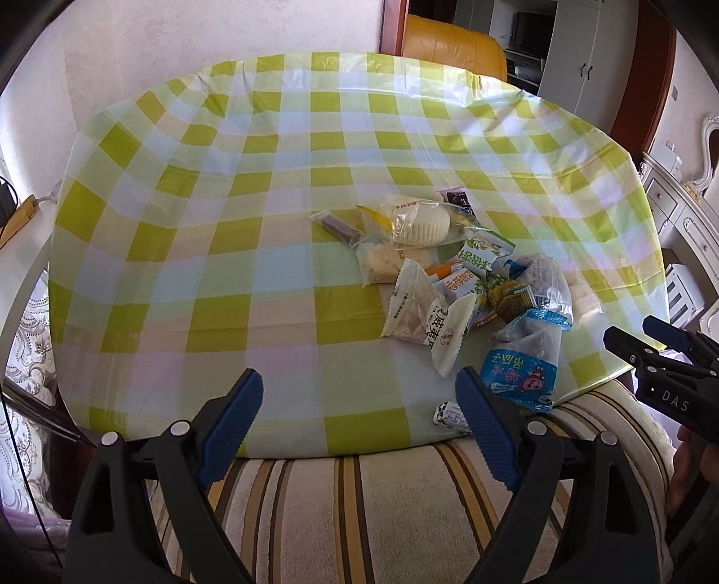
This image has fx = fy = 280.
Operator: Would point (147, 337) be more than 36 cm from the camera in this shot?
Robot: No.
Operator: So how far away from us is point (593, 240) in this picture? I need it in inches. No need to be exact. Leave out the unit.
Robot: 13
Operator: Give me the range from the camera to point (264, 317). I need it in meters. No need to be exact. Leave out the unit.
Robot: 0.22
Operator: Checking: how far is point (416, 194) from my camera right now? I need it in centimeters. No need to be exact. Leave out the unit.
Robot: 34
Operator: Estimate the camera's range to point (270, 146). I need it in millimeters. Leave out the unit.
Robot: 391
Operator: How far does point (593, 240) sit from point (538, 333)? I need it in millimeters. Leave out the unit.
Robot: 321
